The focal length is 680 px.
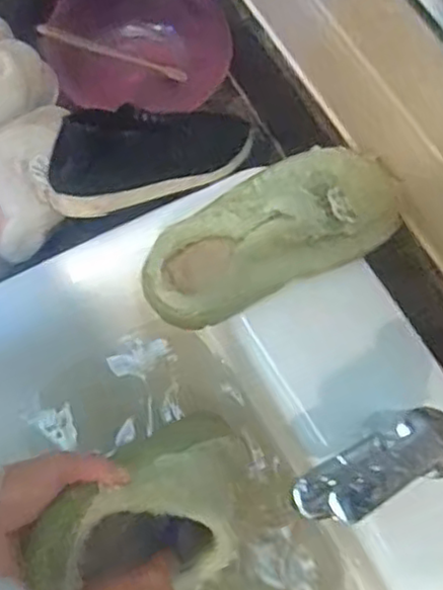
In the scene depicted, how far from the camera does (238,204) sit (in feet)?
1.911

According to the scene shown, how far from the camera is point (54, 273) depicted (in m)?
0.591

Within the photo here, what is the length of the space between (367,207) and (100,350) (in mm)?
265

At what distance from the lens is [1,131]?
1.962ft

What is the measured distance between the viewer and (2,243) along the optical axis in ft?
1.909

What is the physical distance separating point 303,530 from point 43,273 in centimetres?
31.5

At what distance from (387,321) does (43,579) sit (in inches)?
13.78

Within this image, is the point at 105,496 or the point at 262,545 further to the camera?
the point at 262,545

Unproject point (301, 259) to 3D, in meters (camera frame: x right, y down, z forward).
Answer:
(0.063, -0.032, 0.577)

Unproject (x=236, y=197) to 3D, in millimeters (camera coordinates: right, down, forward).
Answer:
(11, -85, 585)

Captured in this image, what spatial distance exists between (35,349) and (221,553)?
226 mm

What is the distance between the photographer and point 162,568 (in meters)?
0.488

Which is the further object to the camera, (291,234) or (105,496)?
(291,234)

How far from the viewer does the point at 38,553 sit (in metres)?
0.454

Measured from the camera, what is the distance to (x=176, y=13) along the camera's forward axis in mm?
744

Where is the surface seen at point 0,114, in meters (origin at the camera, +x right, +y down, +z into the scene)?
(-0.207, -0.169, 0.601)

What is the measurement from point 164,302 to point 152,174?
0.114m

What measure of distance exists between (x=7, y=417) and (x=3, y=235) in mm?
159

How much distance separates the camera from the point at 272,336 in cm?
60.9

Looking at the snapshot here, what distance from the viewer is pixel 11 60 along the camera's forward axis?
2.030 ft
